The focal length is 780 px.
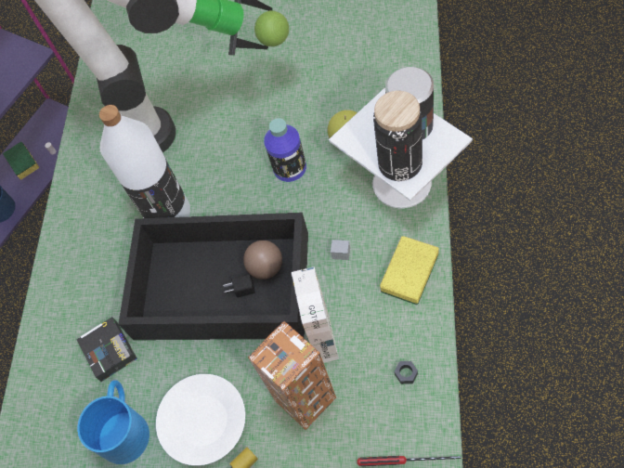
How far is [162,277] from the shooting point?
4.536ft

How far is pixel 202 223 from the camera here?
134.3 cm

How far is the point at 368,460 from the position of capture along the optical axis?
117.7 centimetres

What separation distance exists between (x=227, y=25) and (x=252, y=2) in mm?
80

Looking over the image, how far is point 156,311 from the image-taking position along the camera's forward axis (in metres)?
1.352

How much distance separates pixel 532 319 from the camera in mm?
1894

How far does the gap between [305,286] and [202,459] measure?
32.6 cm

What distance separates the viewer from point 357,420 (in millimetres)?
1220

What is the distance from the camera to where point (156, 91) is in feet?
5.228

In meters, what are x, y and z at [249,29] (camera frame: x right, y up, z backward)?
(-0.133, 0.434, -1.639)

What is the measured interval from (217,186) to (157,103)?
25.3cm

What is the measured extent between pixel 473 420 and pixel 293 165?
789 mm

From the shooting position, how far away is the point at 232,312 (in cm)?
133.2

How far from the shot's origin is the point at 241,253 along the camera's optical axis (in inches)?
54.49

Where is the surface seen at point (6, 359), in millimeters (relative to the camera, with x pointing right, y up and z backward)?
(-814, -335, -2029)

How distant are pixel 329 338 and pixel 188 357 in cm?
27.1

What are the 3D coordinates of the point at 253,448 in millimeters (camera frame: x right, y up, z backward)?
(-93, -337, -1221)

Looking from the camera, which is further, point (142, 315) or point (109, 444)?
point (142, 315)

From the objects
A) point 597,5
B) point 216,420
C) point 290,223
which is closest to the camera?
point 216,420

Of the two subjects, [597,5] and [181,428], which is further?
[597,5]

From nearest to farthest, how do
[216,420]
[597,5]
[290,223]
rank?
[216,420]
[290,223]
[597,5]

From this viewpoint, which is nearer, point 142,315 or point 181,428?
point 181,428

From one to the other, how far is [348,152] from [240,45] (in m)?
0.275
